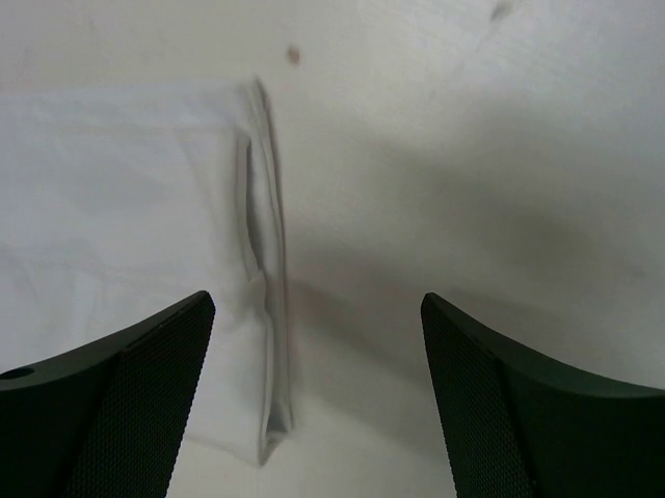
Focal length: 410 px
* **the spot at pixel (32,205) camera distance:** 23 cm.
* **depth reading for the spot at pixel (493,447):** 8 cm.
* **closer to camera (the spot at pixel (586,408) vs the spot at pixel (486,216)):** The spot at pixel (586,408).
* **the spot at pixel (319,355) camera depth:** 20 cm.
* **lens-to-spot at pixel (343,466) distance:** 22 cm.
